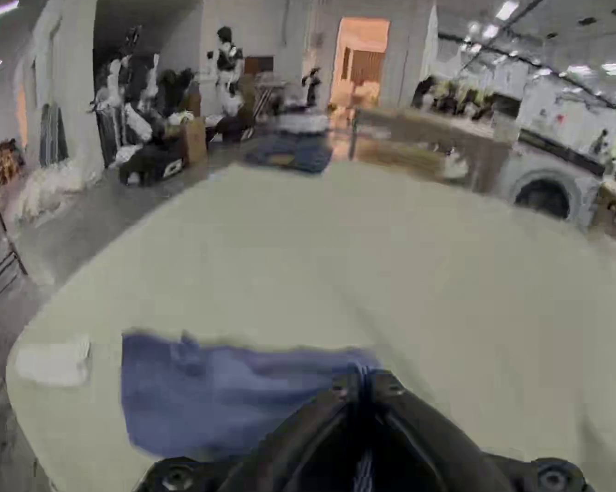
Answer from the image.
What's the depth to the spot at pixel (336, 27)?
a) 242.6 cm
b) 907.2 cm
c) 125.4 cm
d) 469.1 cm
d
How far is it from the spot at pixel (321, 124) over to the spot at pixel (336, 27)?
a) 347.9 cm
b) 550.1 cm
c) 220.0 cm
a
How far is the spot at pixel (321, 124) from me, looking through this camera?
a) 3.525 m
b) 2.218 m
a
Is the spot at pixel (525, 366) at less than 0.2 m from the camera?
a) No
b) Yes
a
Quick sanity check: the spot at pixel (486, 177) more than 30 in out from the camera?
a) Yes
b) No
a
